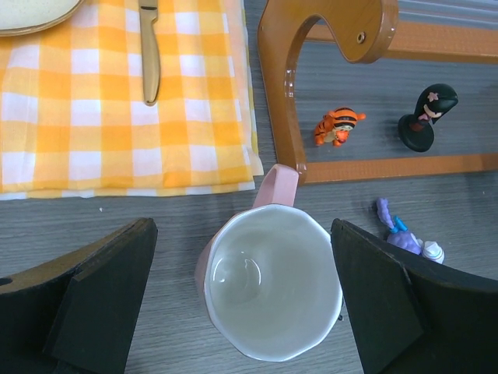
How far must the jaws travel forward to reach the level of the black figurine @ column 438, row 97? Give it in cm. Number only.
17.3
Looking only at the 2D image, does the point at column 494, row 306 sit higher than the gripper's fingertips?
no
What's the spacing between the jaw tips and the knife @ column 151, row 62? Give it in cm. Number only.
22.6
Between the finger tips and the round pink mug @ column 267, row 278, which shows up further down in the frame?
the round pink mug @ column 267, row 278
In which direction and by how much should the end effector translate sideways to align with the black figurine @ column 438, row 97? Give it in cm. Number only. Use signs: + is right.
18.9
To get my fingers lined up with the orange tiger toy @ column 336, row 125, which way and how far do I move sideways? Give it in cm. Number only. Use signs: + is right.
8.0
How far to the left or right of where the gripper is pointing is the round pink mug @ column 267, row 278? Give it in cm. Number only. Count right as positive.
1.8
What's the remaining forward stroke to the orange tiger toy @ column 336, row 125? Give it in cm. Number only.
13.1
